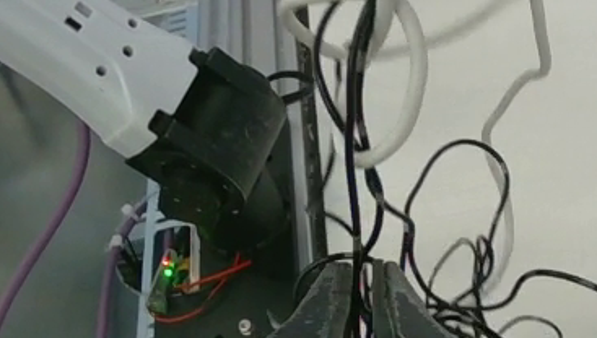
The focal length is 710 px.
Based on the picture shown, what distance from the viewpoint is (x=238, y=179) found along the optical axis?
401 mm

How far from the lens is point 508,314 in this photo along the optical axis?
17.07 inches

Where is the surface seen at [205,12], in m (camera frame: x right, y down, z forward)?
(-0.085, -0.147, 0.675)

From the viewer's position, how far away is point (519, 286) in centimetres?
44.1

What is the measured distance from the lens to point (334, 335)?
3.96 inches

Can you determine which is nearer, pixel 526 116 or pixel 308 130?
pixel 526 116

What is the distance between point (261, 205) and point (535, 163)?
197 mm

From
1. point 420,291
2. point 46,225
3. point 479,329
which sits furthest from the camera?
point 46,225

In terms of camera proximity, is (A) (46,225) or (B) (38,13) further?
(A) (46,225)

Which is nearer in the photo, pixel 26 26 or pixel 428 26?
pixel 26 26

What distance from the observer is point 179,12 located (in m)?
0.68

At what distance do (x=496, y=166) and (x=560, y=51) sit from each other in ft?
0.39

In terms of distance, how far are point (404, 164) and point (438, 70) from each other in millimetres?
94

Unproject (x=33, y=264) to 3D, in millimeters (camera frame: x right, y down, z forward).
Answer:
(-201, 73, 556)

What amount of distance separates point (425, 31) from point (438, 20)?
17mm

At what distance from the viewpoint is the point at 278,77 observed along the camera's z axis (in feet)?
1.82

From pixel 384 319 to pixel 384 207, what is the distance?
387mm

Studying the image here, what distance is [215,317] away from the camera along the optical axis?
48.0 cm

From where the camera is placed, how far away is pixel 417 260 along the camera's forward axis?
1.553 ft

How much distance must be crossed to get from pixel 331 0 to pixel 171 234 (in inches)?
9.80

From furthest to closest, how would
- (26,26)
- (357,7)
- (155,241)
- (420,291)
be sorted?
(357,7) → (155,241) → (420,291) → (26,26)

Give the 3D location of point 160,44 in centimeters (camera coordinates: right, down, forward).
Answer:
(-7.5, -6.8, 39.7)

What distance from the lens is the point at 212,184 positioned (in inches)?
15.88
